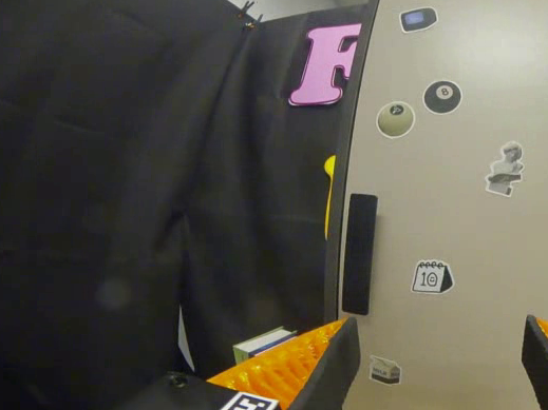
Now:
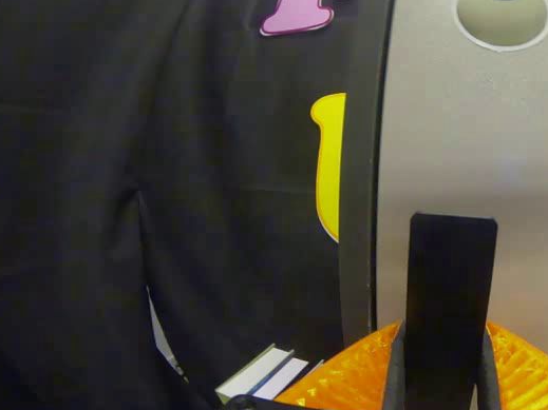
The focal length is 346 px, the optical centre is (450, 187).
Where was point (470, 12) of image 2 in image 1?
[382, 121]
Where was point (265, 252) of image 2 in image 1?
[283, 266]
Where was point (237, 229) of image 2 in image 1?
[262, 248]
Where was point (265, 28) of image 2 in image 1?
[292, 99]
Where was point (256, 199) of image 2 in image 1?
[280, 226]
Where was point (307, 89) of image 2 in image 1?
[321, 149]
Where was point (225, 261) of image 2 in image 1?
[250, 273]
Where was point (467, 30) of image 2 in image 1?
[380, 129]
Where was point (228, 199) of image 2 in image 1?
[258, 225]
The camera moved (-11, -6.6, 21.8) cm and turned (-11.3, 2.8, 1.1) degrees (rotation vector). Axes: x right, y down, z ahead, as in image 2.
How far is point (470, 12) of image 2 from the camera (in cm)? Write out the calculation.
Same point in image 1: (382, 121)
Lens distortion: too large to triangulate
Estimated depth ≈ 14.3 cm
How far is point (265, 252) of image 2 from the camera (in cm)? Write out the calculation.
Same point in image 1: (283, 266)
Lens distortion: too large to triangulate
Estimated depth ≈ 62.1 cm
